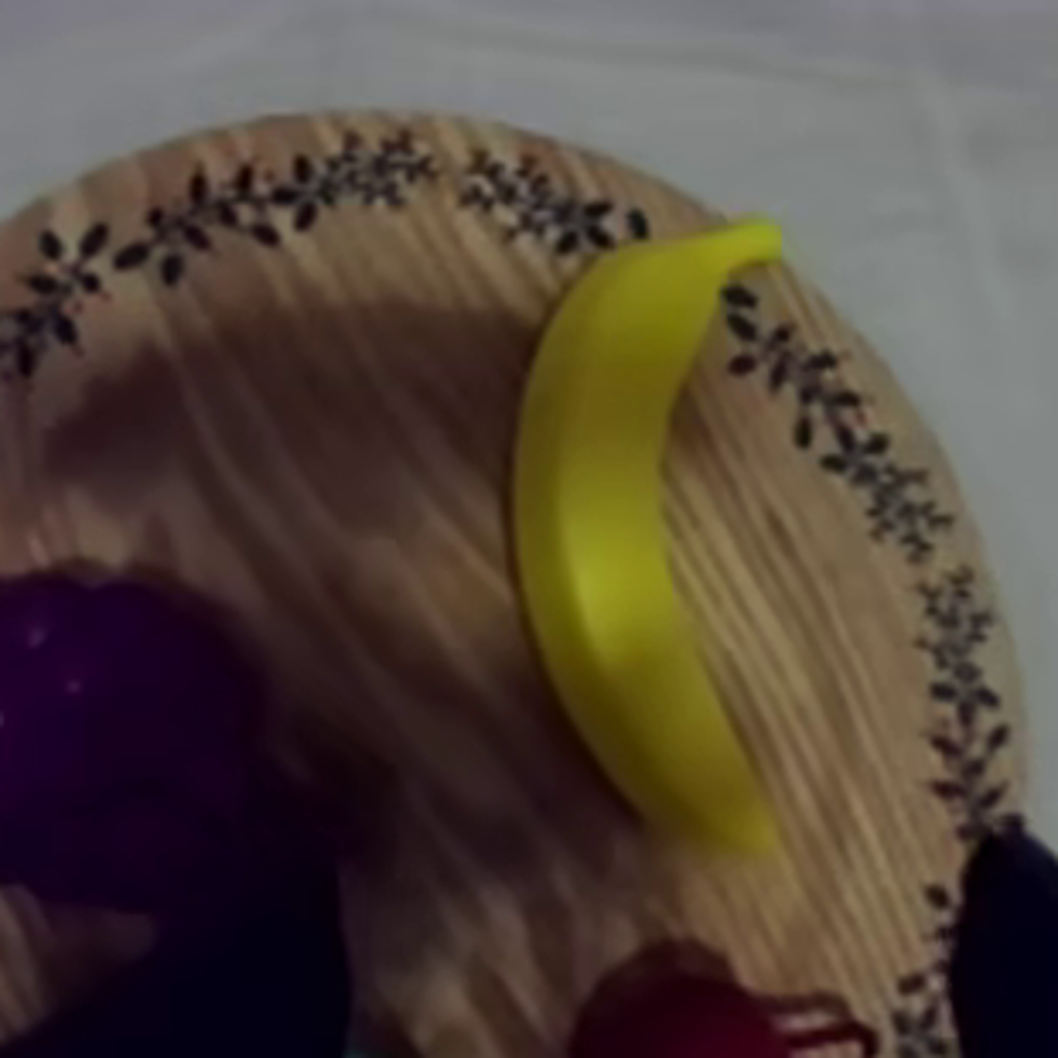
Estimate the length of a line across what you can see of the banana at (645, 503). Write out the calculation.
Real size ≈ 12.6 cm
Opposite edges: (644, 813), (647, 243)
Size in pixels = √((647 - 644)² + (813 - 243)²) = 570 px
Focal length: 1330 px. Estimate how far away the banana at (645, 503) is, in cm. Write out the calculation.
Distance from the camera = focal length × real size / size in pixels = 1330 × 12.6 / 570 = 29.4 cm
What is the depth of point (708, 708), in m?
0.28
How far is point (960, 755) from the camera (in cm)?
32.4
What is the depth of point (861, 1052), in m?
0.31
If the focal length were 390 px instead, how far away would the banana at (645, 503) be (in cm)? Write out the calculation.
Distance from the camera = focal length × real size / size in pixels = 390 × 12.6 / 570 = 8.6 cm
